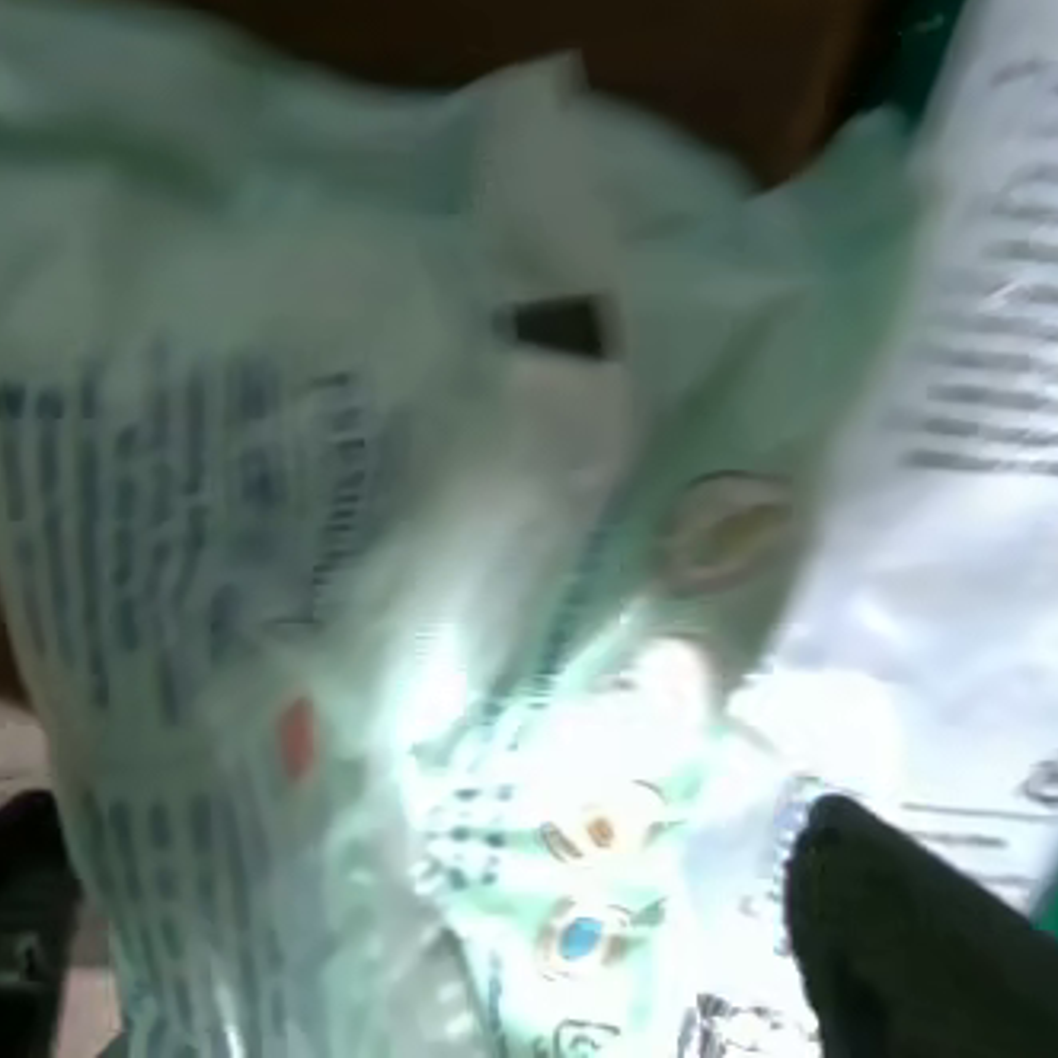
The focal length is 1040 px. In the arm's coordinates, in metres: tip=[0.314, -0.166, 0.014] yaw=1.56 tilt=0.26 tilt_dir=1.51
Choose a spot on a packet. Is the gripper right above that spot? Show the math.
Packet: at (397, 548)
Spot straight below the gripper: (413, 851)
Gap right in the image ≈ -0.002 m
Gap up in the image ≈ 0.034 m
Image right, in the arm's axes = (cos(yaw), sin(yaw)) = (cos(1.56), sin(1.56)) = (0.011, 1.000)
Image up, in the arm's axes = (-sin(yaw), cos(yaw)) = (-1.000, 0.011)
Move = gap right × image right + gap up × image up = -0.002 × (0.011, 1.000) + 0.034 × (-1.000, 0.011) = (-0.034, -0.002) m
Goal = tip + move = (0.314, -0.166) + (-0.034, -0.002) = (0.280, -0.168) m
Distance to move = √((-0.034)² + (-0.002)²) = 0.034 m
Lined up (within 0.02 m)? 0.034 ≥ 0.02, so no
